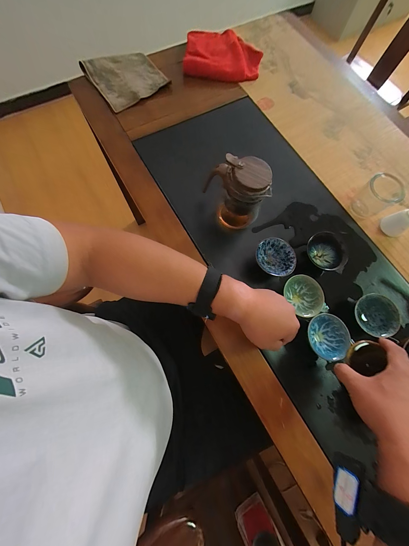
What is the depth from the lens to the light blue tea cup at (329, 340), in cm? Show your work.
Edges: (329, 313), (329, 362)
Actual size across the line of sight ≈ 9.6 cm
Apparent size = 362 - 313 = 49 px
Focal length ≈ 220 px
Depth = focal length × actual size / apparent size = 220 × 9.6 / 49 = 43.1 cm
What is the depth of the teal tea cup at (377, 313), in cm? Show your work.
Edges: (354, 316), (400, 316)
Actual size across the line of sight ≈ 9.1 cm
Apparent size = 400 - 354 = 46 px
Depth = focal length × actual size / apparent size = 220 × 9.1 / 46 = 43.5 cm
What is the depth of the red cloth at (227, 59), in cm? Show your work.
Edges: (183, 56), (262, 56)
Actual size across the line of sight ≈ 23.4 cm
Apparent size = 262 - 183 = 79 px
Depth = focal length × actual size / apparent size = 220 × 23.4 / 79 = 65.2 cm
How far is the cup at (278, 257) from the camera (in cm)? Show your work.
Edges: (255, 256), (296, 256)
Actual size across the line of sight ≈ 8.8 cm
Apparent size = 296 - 255 = 41 px
Depth = focal length × actual size / apparent size = 220 × 8.8 / 41 = 47.2 cm
